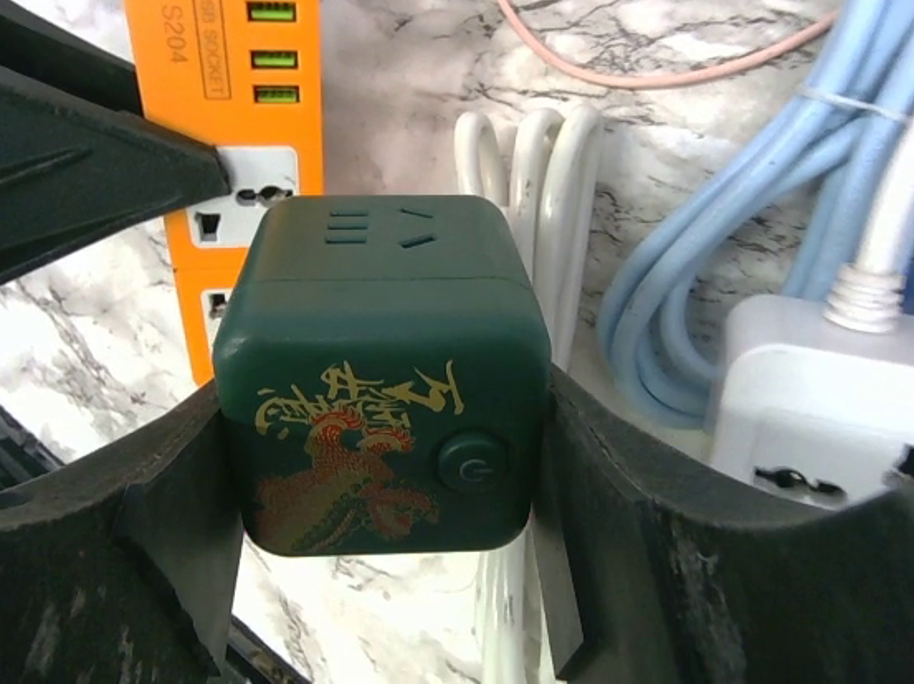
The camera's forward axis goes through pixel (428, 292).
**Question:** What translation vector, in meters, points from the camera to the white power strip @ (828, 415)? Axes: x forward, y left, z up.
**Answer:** (0.126, -0.079, -0.024)

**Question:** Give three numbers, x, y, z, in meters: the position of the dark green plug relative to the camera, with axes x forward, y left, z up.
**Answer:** (0.102, 0.007, -0.008)

